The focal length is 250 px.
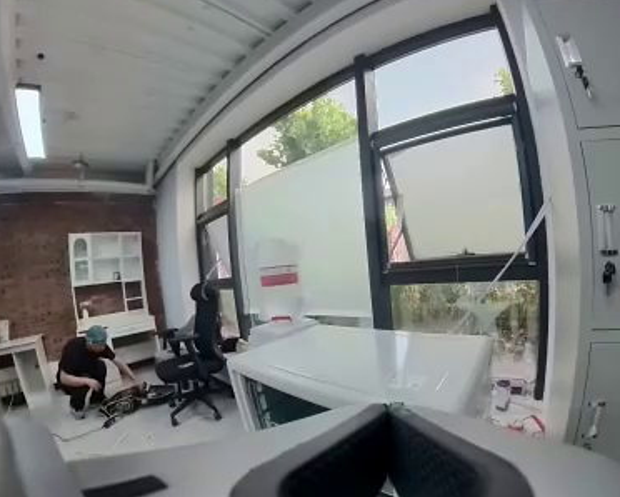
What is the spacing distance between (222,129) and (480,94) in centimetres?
248.5

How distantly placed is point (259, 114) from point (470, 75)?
6.353 feet

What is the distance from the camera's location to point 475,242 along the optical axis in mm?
1212

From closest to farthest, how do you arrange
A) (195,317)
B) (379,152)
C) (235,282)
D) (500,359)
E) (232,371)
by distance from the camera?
(232,371)
(500,359)
(379,152)
(195,317)
(235,282)

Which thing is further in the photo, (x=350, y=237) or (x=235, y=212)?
(x=235, y=212)

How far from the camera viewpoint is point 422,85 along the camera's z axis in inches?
55.00

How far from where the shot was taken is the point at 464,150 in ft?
4.039

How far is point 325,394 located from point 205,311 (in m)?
2.347

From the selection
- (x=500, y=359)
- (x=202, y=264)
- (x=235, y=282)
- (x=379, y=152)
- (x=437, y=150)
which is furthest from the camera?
(x=202, y=264)

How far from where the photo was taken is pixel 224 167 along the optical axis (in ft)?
10.418

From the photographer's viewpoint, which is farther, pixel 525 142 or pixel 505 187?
pixel 505 187

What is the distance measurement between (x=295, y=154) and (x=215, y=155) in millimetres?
1578

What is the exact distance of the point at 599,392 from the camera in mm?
255

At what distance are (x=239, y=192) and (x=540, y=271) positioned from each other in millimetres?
2843

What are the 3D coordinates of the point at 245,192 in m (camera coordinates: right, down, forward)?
(-0.691, -0.594, 2.785)

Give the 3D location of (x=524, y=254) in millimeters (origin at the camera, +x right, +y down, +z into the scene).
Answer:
(1005, -1, 920)

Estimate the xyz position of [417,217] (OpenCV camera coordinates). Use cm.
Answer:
(65.9, -20.8, 147.9)

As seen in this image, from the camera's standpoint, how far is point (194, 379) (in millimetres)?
2076

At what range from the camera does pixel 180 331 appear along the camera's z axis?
8.654ft

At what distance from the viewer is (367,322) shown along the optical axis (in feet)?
5.432

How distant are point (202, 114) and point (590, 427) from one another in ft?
11.480

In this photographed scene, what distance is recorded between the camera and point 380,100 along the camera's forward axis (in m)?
1.620

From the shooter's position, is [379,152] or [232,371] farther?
[379,152]
